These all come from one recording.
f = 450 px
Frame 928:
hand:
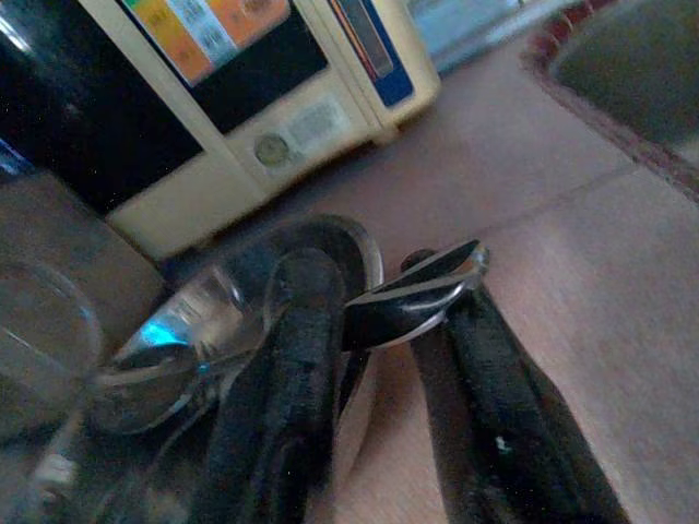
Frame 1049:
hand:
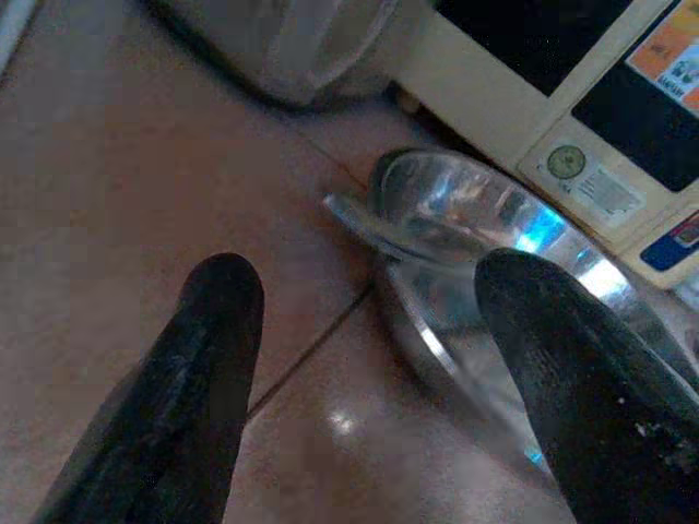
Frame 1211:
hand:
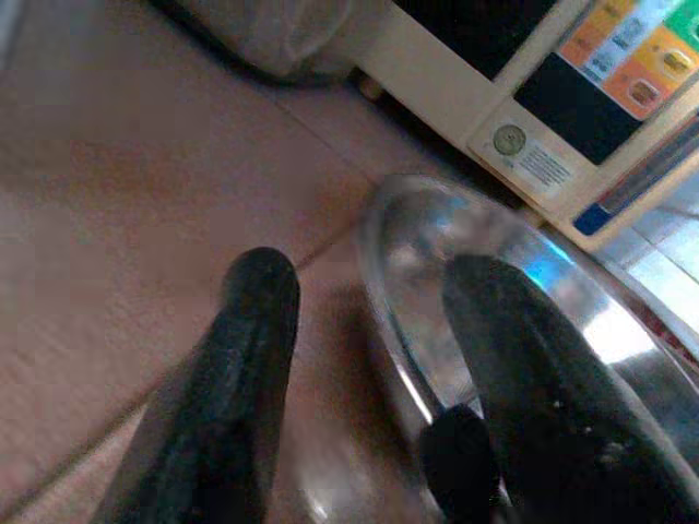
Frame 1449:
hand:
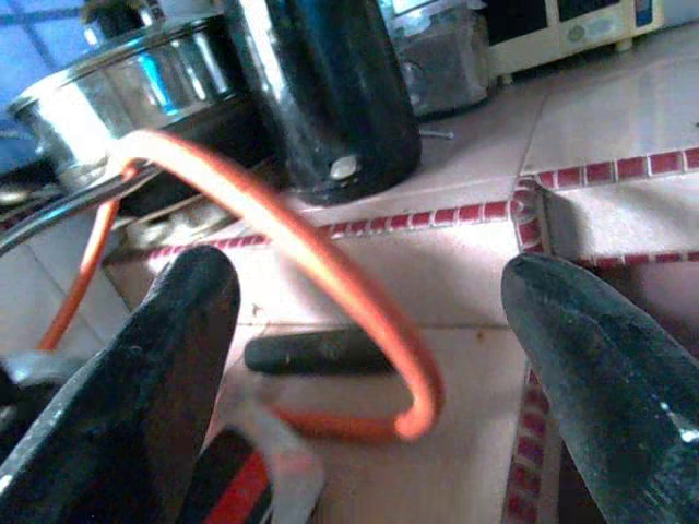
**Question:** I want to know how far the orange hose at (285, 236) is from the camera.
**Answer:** Approximately 192 mm

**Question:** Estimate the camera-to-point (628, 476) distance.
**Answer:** Approximately 61 mm

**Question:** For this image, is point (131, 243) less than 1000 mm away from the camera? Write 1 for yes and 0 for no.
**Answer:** 1

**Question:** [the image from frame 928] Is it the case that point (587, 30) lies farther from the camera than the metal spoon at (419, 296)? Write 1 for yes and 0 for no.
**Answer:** 1

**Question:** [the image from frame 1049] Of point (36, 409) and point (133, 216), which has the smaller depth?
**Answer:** Point (36, 409)

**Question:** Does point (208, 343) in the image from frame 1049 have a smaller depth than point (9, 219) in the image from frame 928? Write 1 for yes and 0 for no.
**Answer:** 1

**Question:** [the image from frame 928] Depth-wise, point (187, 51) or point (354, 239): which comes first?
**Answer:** Point (354, 239)

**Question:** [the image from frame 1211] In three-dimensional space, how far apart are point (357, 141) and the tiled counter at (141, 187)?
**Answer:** Approximately 150 mm

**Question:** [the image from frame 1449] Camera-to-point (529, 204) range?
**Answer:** Approximately 326 mm

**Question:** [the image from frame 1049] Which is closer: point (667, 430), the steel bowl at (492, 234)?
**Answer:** Point (667, 430)

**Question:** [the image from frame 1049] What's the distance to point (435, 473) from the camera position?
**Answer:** Approximately 127 mm

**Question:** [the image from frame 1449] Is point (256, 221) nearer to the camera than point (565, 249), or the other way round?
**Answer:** Point (256, 221)

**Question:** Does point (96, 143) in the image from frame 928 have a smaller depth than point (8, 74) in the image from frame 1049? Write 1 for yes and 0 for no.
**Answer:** 0

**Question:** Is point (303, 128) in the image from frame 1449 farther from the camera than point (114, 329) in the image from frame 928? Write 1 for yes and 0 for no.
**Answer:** 1

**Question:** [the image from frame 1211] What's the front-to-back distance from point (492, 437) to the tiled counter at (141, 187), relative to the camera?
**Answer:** Approximately 56 mm

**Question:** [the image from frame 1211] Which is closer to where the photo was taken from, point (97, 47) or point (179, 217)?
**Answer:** Point (179, 217)

